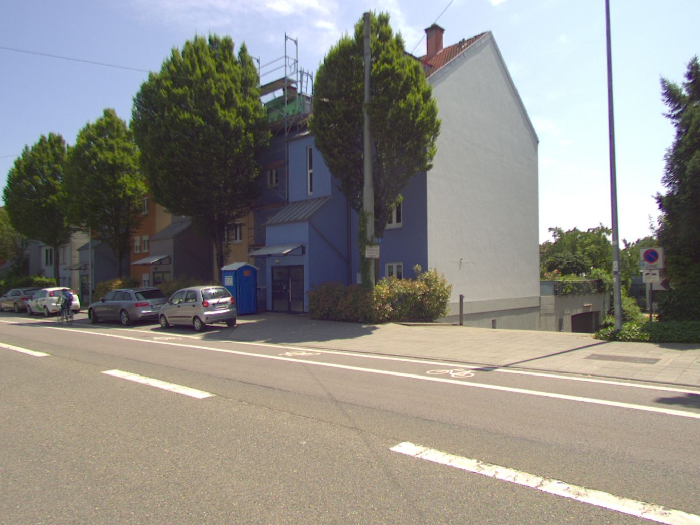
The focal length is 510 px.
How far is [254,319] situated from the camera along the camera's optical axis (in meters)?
21.0

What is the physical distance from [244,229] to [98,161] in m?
10.4

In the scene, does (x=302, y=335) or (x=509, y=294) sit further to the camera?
(x=509, y=294)

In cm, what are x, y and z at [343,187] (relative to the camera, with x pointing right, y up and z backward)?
(-22, 278, -1945)

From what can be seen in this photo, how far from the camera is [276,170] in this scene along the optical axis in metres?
26.2

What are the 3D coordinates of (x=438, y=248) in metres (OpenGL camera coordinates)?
(3.67, 0.58, -20.92)

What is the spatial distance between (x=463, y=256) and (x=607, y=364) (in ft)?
43.6

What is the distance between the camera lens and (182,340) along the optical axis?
49.9 feet

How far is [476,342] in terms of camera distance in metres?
12.8

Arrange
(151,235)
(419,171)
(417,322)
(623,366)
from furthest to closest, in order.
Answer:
(151,235)
(419,171)
(417,322)
(623,366)

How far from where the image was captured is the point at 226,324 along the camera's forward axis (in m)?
18.1

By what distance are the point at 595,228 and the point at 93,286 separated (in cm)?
4497

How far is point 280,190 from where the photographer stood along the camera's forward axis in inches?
1045

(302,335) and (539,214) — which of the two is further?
(539,214)

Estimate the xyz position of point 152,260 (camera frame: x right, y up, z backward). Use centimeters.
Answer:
(-1178, 13, -3019)

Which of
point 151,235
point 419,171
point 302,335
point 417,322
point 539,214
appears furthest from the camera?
point 151,235

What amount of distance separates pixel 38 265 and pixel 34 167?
1478 cm

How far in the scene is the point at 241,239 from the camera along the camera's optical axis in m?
29.3

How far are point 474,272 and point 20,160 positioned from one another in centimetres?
3565

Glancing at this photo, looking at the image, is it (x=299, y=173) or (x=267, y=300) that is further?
(x=267, y=300)

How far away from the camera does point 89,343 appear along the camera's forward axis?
1344cm

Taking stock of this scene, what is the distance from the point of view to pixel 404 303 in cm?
1825

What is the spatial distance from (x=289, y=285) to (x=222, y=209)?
17.0ft
